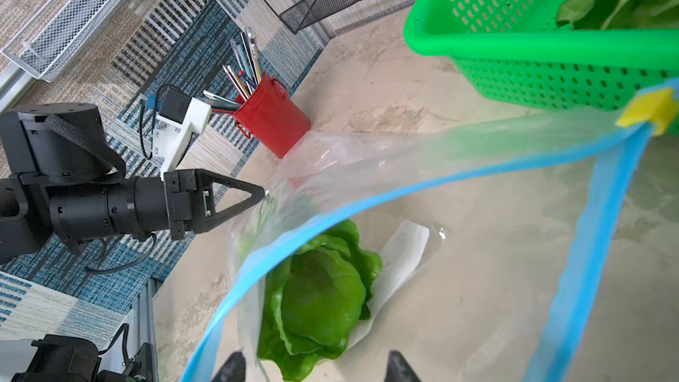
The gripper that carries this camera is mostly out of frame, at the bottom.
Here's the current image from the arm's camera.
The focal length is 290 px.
Prompt: Horizontal alignment with the green basket seen at (x=484, y=13) requires moving which way, left or right?
Response: Right.

Prompt: End effector frame, image vertical: up or down toward the green basket seen at (x=484, y=13)?
Response: Up.

Prompt: With 11 centimetres more along my pointing direction, would I still be short of the green basket seen at (x=484, y=13)?
Response: Yes.

Prompt: If the end effector travels 30 centimetres straight along where it's pointed, does it stop short of the red pencil cup seen at (x=273, y=119)?
Response: Yes.

Prompt: What's the distance from the claw tips to the bag seen at (x=498, y=294)? No need to be exact. Say it as you would aloud.
Response: Sixteen centimetres.

